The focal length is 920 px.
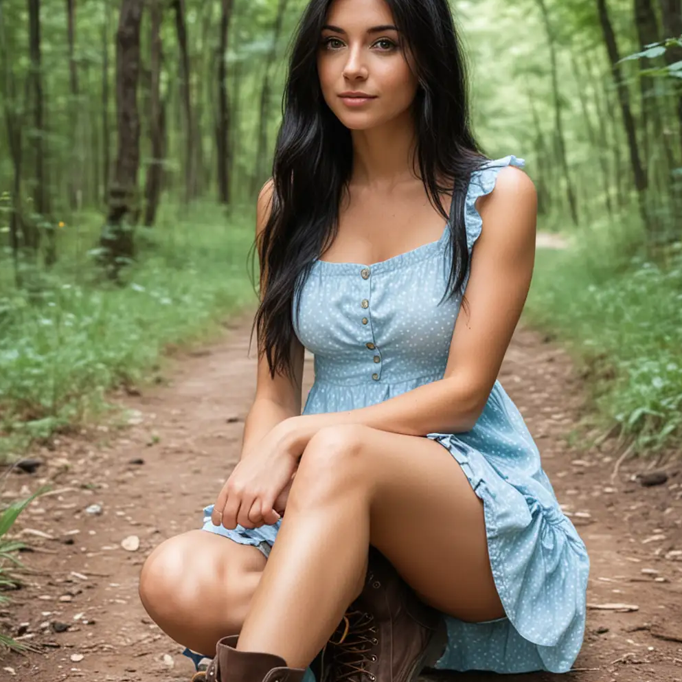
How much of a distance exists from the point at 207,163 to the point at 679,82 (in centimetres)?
1921

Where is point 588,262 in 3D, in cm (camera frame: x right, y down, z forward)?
(270, -85, 998)

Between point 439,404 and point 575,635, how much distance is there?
0.68 meters

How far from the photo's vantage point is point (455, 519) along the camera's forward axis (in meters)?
2.02

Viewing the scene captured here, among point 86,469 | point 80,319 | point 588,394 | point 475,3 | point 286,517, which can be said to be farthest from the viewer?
point 475,3

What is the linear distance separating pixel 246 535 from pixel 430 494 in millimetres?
479

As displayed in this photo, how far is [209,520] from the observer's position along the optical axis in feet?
7.70

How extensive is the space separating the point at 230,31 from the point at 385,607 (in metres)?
19.1

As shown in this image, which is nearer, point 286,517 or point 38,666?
point 286,517

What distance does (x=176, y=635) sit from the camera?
6.88 feet

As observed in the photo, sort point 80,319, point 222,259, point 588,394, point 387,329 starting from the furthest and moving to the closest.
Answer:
point 222,259
point 80,319
point 588,394
point 387,329

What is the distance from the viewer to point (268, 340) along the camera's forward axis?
2.48 m

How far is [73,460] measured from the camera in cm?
446

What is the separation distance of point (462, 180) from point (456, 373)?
1.68 feet

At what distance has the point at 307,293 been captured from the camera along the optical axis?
2.42 meters

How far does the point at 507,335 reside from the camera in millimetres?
2202

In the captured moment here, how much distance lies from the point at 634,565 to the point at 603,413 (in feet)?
5.60

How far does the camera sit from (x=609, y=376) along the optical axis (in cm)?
528

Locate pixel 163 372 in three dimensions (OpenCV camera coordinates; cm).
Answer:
(-121, 22, 642)

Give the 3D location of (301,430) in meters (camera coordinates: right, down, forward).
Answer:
(-0.09, 0.20, 2.04)

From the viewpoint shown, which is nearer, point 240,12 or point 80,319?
point 80,319

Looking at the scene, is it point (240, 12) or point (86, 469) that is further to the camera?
point (240, 12)

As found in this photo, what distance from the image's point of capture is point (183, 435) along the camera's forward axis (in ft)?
16.5
